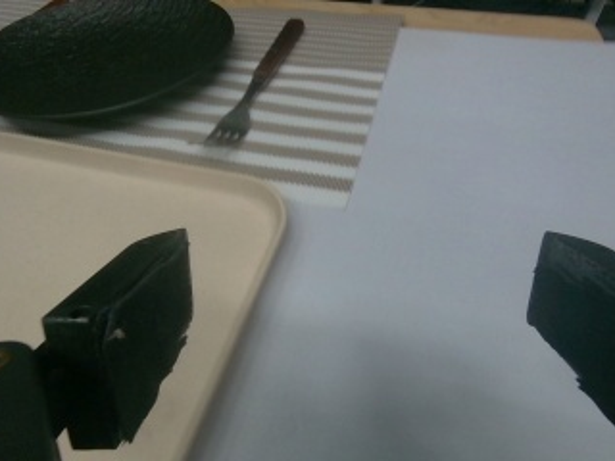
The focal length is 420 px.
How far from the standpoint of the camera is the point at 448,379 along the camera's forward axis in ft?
0.56

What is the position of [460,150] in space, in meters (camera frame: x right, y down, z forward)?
(0.098, -0.051, 0.265)

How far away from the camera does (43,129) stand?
30.3cm

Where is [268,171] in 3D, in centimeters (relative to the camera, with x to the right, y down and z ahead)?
(-2.4, -3.7, 26.1)

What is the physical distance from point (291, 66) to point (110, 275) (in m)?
0.31

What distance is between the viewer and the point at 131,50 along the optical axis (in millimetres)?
360

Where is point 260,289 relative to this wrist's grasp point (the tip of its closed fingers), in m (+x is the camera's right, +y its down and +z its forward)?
(-0.034, 0.021, 0.085)

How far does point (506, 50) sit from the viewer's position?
1.127 ft

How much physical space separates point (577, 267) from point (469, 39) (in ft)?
1.13

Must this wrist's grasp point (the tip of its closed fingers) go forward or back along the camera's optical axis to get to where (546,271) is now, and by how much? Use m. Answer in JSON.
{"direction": "back", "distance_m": 0.027}

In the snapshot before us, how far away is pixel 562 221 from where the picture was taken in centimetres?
22.1

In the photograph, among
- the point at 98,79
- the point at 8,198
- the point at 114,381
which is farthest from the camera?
the point at 98,79

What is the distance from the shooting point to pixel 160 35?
1.219ft

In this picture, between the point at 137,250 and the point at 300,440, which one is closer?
the point at 137,250

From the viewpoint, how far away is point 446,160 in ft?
0.85

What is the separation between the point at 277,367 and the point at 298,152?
14.3cm

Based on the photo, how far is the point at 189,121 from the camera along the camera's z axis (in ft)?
0.98

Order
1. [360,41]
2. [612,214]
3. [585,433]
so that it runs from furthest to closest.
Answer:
1. [360,41]
2. [612,214]
3. [585,433]

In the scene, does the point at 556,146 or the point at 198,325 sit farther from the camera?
the point at 556,146

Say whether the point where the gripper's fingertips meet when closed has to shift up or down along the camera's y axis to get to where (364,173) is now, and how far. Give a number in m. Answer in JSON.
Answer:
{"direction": "up", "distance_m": 0.041}

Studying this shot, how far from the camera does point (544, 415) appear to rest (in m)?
0.16

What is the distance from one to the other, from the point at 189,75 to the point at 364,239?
178 mm

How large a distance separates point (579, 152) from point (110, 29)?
39.7 cm

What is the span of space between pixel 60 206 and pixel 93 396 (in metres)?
0.22

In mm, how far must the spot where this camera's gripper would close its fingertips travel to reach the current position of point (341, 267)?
101

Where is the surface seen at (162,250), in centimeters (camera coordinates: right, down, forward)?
(-2.8, 0.4, 8.2)

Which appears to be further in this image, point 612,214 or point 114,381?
point 612,214
